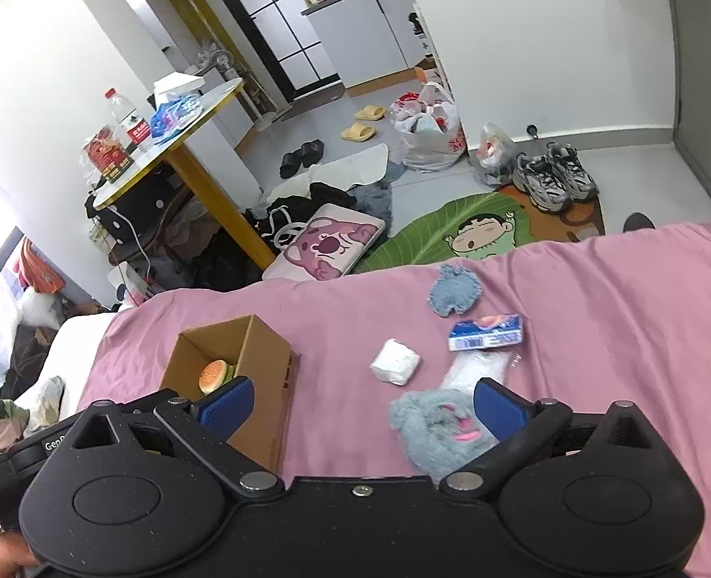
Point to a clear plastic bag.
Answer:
[480, 368]

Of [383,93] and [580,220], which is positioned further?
[383,93]

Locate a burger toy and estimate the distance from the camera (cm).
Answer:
[215,376], 44.7 cm

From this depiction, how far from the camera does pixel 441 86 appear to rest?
117.9cm

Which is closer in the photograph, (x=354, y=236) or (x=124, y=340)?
(x=124, y=340)

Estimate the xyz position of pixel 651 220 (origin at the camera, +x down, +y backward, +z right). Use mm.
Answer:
(-218, -773, 905)

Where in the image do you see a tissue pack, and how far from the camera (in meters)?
[487, 333], 0.309 meters

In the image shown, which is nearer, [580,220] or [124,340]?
[124,340]

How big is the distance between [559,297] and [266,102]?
3034 mm

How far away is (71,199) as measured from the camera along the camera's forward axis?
1162 mm

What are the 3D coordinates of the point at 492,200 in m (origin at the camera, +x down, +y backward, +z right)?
(-0.297, -1.085, 0.457)

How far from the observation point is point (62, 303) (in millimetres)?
1793

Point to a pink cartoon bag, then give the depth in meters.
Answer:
(327,241), 1.158 meters

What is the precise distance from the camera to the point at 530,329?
0.323 meters

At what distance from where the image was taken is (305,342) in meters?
0.461

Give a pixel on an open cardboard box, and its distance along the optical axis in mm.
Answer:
(268, 347), 401 mm

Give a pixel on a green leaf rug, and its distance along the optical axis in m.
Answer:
(461, 229), 1.070 m

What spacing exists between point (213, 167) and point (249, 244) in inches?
25.41

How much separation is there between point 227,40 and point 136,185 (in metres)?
2.048

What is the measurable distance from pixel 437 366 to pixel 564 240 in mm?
766

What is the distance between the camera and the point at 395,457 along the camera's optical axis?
1.039 feet

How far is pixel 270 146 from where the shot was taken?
2.296 meters

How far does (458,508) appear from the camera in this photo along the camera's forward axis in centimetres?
4.9
